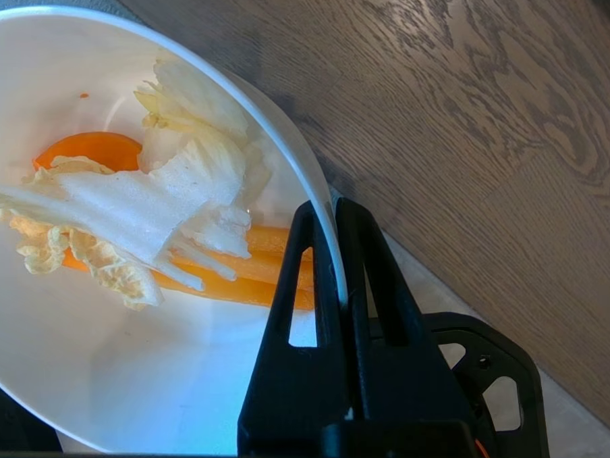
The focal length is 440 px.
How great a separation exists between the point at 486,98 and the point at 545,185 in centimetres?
17.8

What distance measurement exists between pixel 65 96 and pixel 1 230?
4.7cm

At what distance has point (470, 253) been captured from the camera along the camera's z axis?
0.768m

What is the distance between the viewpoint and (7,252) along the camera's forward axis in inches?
5.34

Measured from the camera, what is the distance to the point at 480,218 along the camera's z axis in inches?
28.95

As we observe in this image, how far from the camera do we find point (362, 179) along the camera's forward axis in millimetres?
721

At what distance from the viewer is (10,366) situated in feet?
0.424

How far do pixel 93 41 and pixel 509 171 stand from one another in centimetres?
70.2

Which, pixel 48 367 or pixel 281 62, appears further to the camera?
pixel 281 62

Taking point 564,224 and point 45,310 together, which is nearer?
point 45,310

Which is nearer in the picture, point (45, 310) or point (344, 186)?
point (45, 310)

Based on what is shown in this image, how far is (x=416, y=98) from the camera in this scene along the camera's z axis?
657 mm

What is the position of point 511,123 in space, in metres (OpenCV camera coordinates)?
(0.316, -0.162, 0.661)

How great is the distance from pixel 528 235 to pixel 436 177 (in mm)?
194

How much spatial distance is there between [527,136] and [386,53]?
0.254 metres

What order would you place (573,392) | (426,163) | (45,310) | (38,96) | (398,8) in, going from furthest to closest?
(573,392) → (426,163) → (398,8) → (45,310) → (38,96)

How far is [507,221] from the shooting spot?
0.735 m

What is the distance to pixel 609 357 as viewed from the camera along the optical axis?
0.837 metres

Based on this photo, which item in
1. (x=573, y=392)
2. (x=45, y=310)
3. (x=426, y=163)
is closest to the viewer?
(x=45, y=310)

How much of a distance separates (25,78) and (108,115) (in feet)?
0.093

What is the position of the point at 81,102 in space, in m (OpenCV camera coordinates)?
(-0.068, -0.039, 0.130)

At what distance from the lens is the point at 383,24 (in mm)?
614

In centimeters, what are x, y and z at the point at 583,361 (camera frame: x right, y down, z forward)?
(54.5, 25.9, 84.8)
